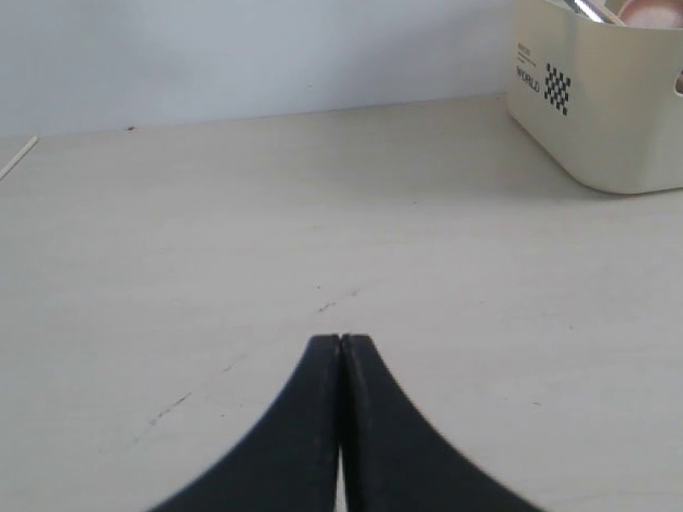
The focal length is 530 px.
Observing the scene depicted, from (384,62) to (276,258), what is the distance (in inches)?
12.46

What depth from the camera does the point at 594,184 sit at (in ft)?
1.51

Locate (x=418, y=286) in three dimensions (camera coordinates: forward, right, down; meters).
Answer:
(0.390, 0.056, 0.022)

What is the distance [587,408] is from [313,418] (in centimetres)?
26.5

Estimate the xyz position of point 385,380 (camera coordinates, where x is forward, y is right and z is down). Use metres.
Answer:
(0.095, 0.008, 0.022)

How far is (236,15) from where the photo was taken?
22.86 inches

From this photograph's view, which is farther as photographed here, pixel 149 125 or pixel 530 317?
pixel 149 125

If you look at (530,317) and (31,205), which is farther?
(31,205)

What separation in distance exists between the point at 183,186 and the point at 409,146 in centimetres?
24.0

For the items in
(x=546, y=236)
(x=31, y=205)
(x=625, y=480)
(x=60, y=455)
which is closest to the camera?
(x=625, y=480)

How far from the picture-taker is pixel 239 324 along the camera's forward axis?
376mm

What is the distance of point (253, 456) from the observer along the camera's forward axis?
0.07 meters

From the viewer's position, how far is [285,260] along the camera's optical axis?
428 millimetres

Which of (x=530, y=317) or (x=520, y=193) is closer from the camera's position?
(x=530, y=317)

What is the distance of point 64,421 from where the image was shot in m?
0.33

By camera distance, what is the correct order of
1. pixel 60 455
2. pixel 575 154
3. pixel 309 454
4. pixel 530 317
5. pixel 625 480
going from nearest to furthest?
pixel 309 454 → pixel 625 480 → pixel 60 455 → pixel 530 317 → pixel 575 154

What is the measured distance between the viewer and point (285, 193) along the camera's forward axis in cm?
51.1

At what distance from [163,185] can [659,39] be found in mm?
446

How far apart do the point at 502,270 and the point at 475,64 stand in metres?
0.34

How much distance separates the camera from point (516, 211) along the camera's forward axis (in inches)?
17.86

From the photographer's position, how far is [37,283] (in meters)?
0.43

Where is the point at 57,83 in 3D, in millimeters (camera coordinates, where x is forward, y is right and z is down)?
(623, -334, -203)

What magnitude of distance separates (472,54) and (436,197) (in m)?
0.24
